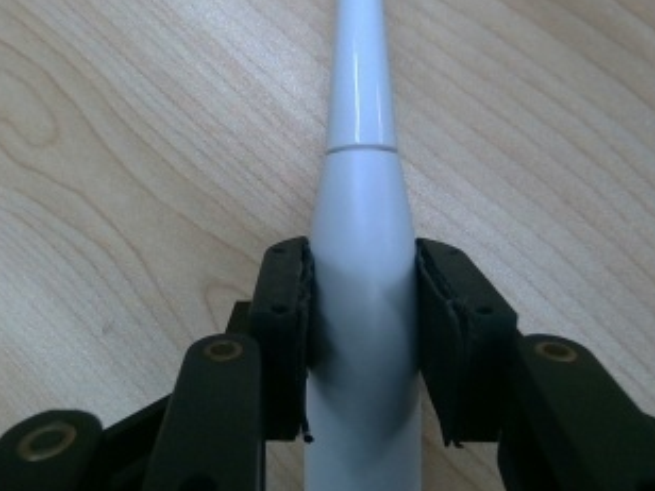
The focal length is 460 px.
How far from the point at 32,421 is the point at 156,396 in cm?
5.7

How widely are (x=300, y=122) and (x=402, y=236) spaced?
0.143ft

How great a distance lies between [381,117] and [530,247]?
0.052 meters

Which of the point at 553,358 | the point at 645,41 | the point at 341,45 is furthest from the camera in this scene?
the point at 645,41

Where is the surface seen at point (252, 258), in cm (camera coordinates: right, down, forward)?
(-1.9, 0.3, 11.3)

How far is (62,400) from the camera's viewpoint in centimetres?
11.4

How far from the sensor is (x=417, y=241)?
0.110 m

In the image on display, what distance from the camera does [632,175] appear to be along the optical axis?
0.111m

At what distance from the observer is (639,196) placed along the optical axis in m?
0.111

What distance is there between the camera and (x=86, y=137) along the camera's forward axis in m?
0.114

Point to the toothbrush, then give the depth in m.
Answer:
(360,311), 0.084 m

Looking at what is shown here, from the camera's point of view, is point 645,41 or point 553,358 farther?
point 645,41

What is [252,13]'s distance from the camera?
0.114 metres

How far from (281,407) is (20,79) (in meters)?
0.106

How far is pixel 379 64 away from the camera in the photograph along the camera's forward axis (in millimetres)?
89

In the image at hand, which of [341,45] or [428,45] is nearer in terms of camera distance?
[341,45]

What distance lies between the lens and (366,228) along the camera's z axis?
0.085 meters

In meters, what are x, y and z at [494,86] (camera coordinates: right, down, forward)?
(0.040, -0.039, 0.112)
